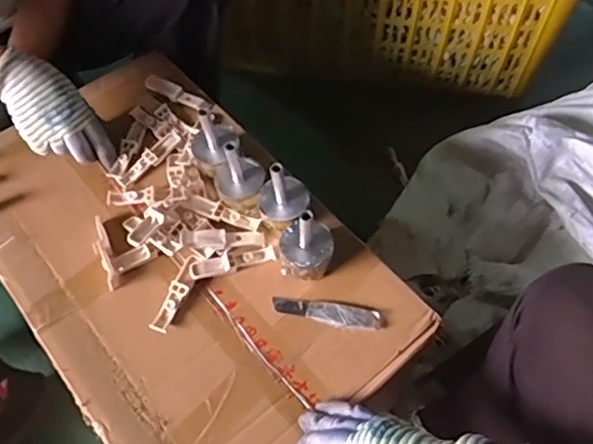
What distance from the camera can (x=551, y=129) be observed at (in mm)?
871

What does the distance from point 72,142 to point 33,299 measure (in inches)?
7.88

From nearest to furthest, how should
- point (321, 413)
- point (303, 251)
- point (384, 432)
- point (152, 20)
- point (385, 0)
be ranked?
point (384, 432)
point (321, 413)
point (303, 251)
point (152, 20)
point (385, 0)

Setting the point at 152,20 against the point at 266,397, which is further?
the point at 152,20

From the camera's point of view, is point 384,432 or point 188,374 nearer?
point 384,432

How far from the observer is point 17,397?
88.2 centimetres

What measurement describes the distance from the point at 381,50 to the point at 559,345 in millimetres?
828

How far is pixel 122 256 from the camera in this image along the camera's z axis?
2.305ft

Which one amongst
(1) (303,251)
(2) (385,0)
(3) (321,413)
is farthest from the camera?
(2) (385,0)

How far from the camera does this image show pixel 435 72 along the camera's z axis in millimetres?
1238

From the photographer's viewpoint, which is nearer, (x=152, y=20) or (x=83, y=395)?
(x=83, y=395)

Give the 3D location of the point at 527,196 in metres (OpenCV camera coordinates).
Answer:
(0.382, -0.042, 0.967)

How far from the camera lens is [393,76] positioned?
125.2 centimetres

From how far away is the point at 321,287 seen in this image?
687 millimetres

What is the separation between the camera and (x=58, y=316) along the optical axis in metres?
0.67

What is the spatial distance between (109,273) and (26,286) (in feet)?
0.31

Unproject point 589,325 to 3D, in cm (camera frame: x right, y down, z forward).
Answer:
(25.2, 8.9, 50.4)

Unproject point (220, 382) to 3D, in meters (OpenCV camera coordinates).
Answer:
(-0.080, 0.170, 0.626)

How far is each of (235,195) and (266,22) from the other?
0.57 metres

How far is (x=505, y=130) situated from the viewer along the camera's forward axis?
91.8cm

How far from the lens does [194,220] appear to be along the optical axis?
2.379 feet

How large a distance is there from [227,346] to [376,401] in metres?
0.37

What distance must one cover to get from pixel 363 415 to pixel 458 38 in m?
0.84
